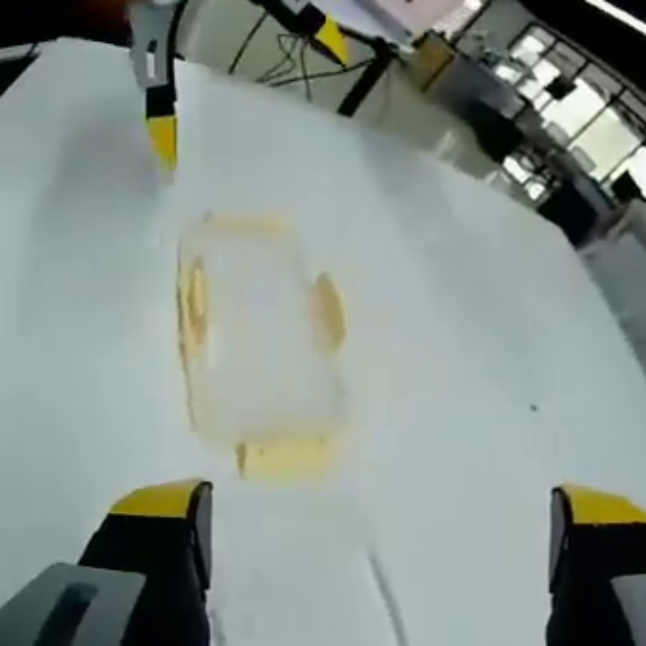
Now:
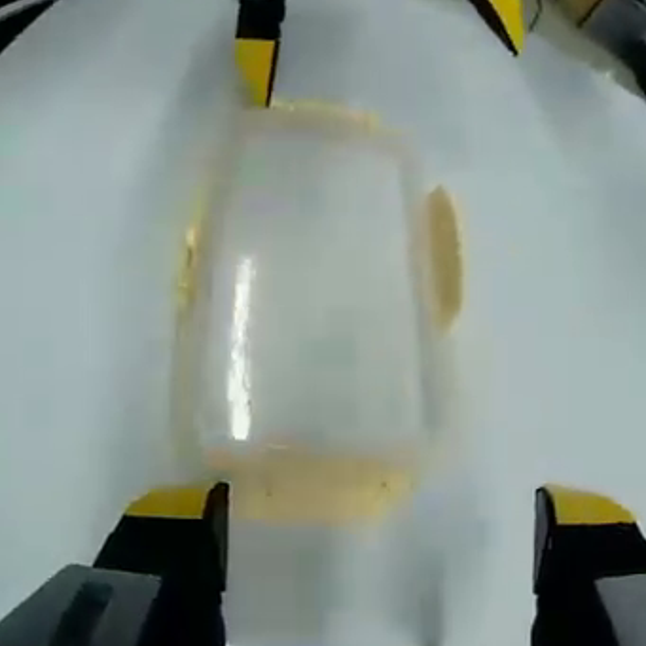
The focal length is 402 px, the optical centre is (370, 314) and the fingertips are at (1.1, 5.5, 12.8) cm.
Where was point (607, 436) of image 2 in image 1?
[458, 420]
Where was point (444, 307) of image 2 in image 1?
[334, 337]
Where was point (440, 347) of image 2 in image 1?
[336, 364]
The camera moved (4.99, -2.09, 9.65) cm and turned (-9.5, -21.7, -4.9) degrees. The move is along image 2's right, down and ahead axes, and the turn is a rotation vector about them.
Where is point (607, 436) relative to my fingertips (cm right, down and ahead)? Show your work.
Same point in image 1: (458, 420)
Lens distortion: too large to triangulate
Depth by eye: about 18.6 cm
Right of the camera: about 13.0 cm
Down from the camera: about 6.7 cm
From the fingertips = (right, down, depth) - fingertips = (13.0, 6.7, 18.6) - (1.1, 5.5, 12.8) = (11.9, 1.2, 5.8) cm
Would closing now pinch that exact spot? no
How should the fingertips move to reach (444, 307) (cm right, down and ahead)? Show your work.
Same point in image 1: (334, 337)
Lens distortion: small
Corrected for the turn = (334, 337) rotated by (9.5, 21.7, 4.9) degrees = (491, 272)
Disparity in x = 491 - 444 = 47 px
Pixels from centre = 491 - 370 = 121 px
Depth = (focal length * move right - pixels from centre * move ahead) / disparity = (402 * 4.99 - 121 * 9.65) / 47 = (2005.98 - 1167.65) / 47 = 838.33 / 47 = 17.8 cm
Right of the camera = (x - centre x) * depth / focal length = (444 - 370) * 17.8 / 402 = 3.3 cm
Down from the camera = (y - centre y) * depth / focal length = (307 - 314) * 17.8 / 402 = -0.3 cm
From the fingertips = (right, down, depth) - fingertips = (3.3, -0.3, 17.8) - (1.1, 5.5, 12.8) = (2.2, -5.8, 5.0) cm
Would closing now pinch that exact spot? no
